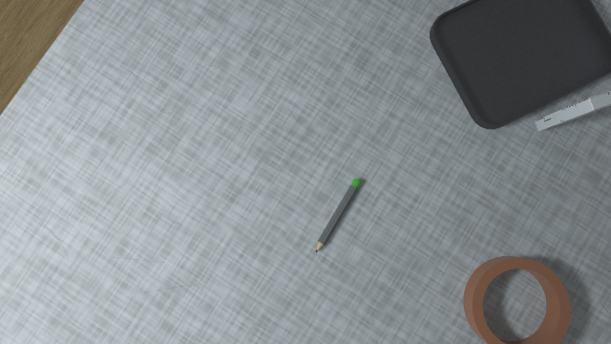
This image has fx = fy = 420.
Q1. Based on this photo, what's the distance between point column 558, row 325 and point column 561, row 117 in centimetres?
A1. 20.3

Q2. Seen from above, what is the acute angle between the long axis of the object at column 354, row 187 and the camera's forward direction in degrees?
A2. 32

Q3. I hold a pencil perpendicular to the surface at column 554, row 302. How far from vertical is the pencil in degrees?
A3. 89

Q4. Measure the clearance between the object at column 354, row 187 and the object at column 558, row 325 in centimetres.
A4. 14.7

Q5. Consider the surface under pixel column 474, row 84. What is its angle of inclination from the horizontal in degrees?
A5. 0

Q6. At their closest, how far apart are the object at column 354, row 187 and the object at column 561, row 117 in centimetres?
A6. 20.1

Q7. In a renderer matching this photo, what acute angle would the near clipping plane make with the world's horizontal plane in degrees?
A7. 6

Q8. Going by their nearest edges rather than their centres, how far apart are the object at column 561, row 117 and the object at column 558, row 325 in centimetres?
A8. 13.7

